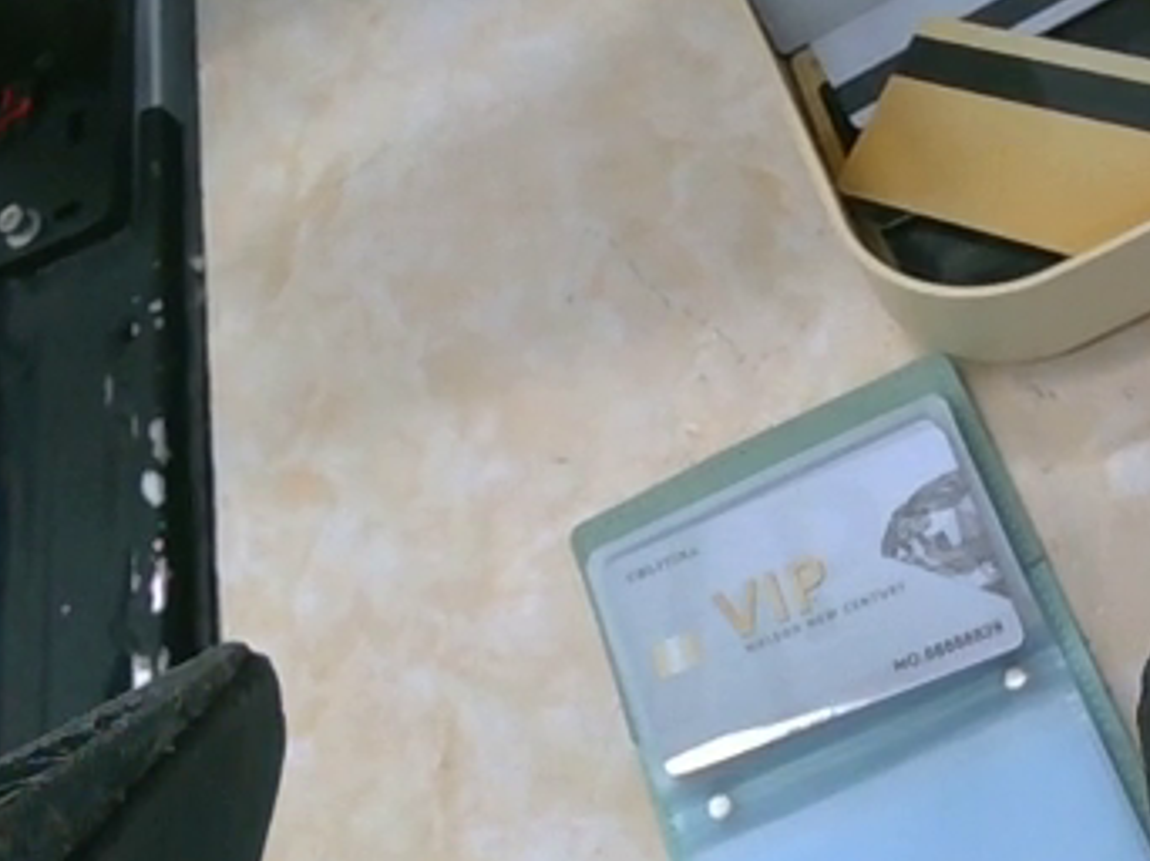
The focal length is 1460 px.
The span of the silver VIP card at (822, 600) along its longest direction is 91 mm.
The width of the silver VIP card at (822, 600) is 56 mm.
